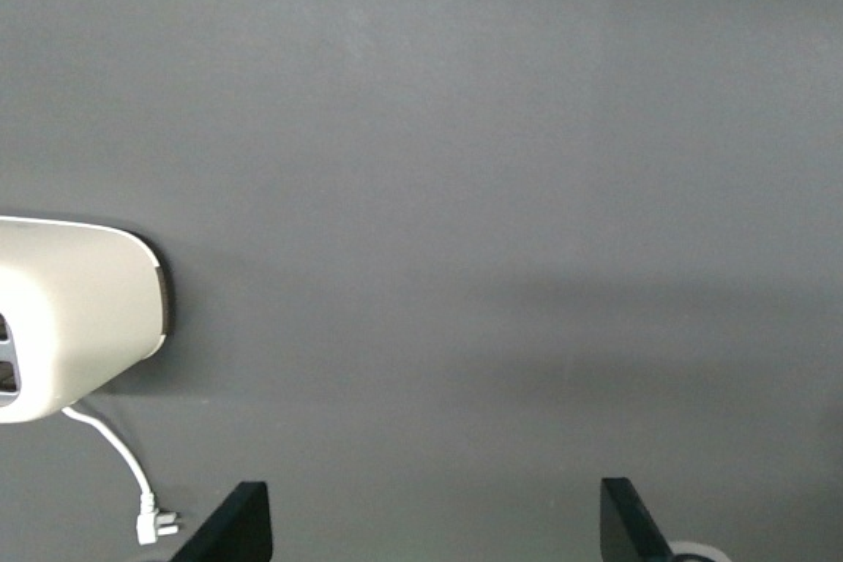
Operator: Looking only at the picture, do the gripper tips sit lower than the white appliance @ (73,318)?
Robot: Yes.
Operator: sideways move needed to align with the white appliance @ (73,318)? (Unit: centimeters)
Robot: Left 29.2 cm.
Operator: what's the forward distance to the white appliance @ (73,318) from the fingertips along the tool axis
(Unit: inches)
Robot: 10.4 in.
